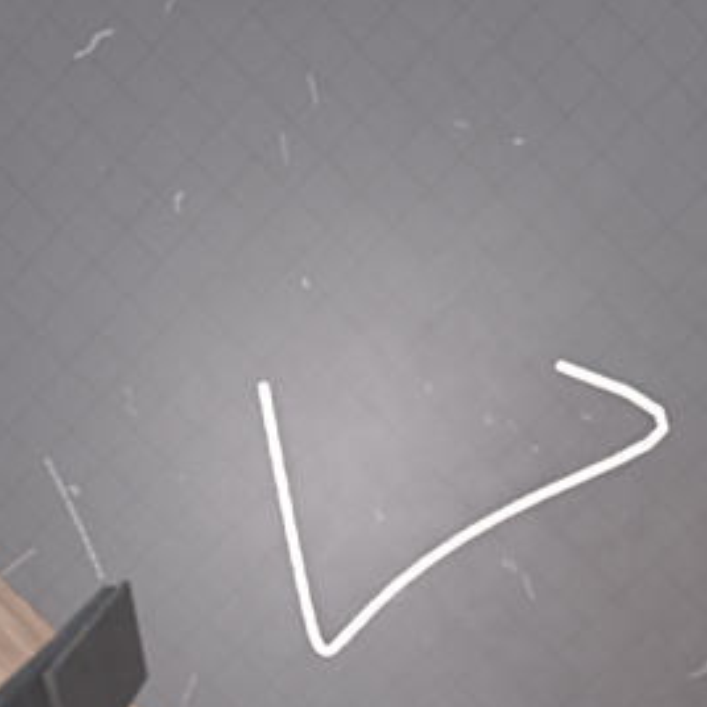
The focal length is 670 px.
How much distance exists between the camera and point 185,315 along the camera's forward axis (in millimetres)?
317

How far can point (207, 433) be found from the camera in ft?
1.023

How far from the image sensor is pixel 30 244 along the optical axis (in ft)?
1.077

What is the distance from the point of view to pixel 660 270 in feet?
0.967

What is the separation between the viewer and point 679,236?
295 mm

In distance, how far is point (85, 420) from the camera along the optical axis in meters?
0.319

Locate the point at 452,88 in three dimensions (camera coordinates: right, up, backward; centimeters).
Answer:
(4.4, 10.9, -31.2)

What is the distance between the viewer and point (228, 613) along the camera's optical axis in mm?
303

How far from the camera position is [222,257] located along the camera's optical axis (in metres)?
0.318

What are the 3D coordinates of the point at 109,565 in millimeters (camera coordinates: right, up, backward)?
(-113, -101, -312)

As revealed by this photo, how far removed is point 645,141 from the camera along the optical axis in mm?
301
